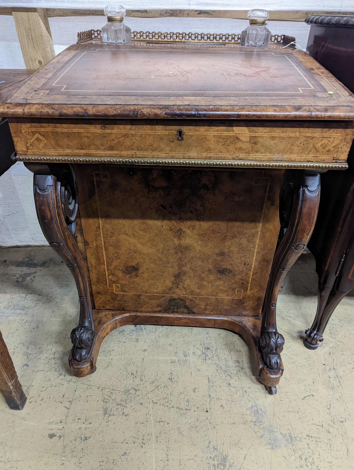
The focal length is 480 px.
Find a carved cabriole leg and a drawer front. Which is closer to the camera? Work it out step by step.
Carved cabriole leg: pixel (284, 259), depth: about 93.9 cm
Drawer front: pixel (186, 140), depth: about 76.9 cm
Comparison: 76.9 < 93.9
Answer: drawer front
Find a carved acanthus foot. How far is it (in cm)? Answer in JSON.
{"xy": [271, 349], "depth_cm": 103.0}
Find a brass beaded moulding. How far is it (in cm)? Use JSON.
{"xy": [187, 161], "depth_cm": 78.2}
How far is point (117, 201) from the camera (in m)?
1.010
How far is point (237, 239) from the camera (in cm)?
104.5
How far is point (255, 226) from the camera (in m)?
1.024
